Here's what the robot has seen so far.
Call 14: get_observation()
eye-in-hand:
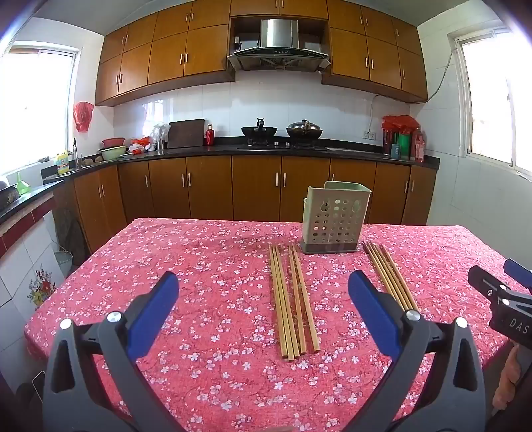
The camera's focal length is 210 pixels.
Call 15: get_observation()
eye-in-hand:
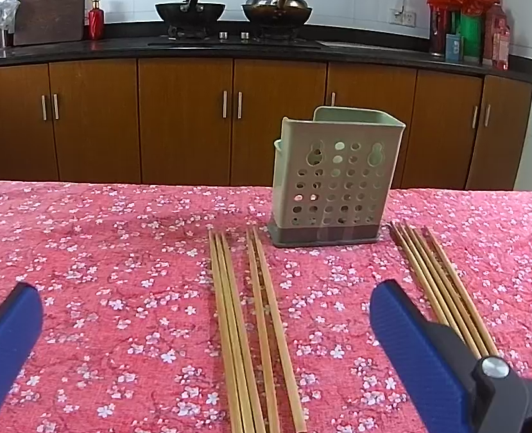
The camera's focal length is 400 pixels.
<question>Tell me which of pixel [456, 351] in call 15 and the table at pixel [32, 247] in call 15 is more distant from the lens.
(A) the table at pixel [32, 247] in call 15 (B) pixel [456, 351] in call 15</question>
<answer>A</answer>
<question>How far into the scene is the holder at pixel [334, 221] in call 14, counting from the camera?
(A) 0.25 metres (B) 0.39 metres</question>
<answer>B</answer>
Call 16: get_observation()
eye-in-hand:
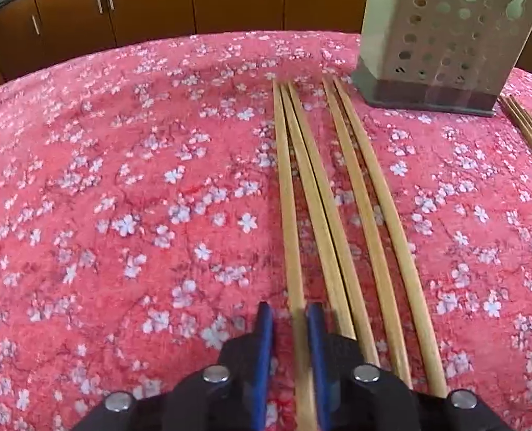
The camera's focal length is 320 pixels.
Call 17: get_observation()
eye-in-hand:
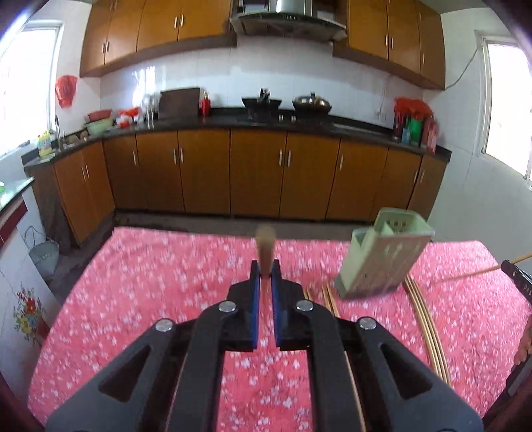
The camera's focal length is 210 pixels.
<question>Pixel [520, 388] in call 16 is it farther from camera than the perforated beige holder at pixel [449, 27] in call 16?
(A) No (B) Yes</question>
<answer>A</answer>
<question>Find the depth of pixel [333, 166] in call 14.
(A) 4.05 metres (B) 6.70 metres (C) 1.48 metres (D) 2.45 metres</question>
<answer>C</answer>
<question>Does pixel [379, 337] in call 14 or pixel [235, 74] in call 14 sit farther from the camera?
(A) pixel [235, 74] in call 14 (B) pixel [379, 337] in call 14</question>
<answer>A</answer>
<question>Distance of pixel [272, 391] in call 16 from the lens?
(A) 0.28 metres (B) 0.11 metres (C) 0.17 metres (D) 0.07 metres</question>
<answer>B</answer>
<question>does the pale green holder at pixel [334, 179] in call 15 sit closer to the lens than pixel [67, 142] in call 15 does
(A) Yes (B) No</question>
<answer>A</answer>
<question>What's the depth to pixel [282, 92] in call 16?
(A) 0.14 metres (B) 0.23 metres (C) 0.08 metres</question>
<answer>B</answer>
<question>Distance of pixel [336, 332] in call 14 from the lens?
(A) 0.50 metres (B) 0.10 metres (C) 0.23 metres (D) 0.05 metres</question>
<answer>C</answer>
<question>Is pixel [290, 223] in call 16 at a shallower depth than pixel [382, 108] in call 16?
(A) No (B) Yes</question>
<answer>B</answer>
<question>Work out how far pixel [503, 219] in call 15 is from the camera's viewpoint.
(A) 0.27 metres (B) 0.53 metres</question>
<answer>B</answer>
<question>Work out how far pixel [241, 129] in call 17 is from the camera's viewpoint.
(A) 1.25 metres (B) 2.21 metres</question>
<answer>A</answer>
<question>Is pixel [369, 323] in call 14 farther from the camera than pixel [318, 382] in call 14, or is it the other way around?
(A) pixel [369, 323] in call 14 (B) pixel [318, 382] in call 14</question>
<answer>B</answer>
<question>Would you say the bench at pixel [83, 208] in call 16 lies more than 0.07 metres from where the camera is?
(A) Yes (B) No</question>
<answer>A</answer>
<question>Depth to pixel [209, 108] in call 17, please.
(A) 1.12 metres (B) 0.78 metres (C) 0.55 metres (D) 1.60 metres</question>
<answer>D</answer>
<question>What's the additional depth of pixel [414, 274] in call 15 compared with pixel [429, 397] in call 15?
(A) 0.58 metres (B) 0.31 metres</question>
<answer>B</answer>
